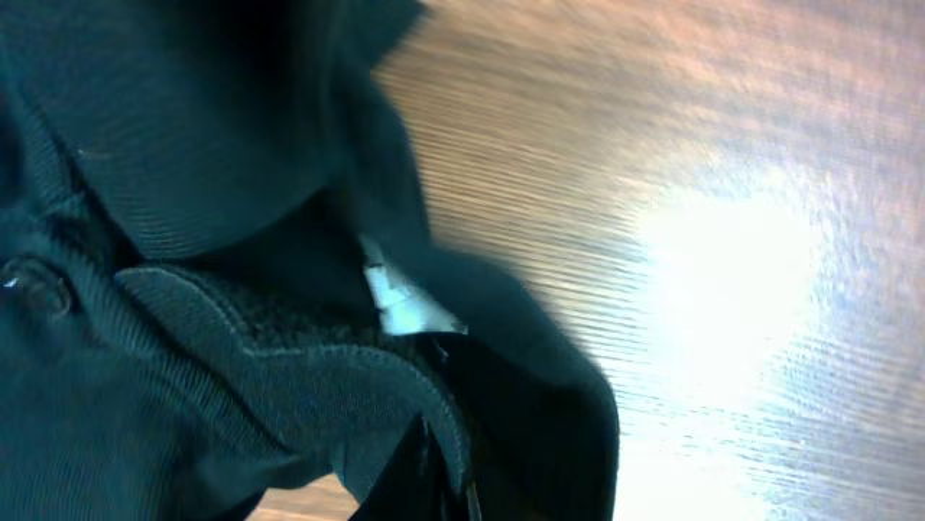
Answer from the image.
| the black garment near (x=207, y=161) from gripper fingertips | 4.2 inches |
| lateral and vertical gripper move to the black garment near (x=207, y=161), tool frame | left by 2.9 inches, up by 1.6 inches |
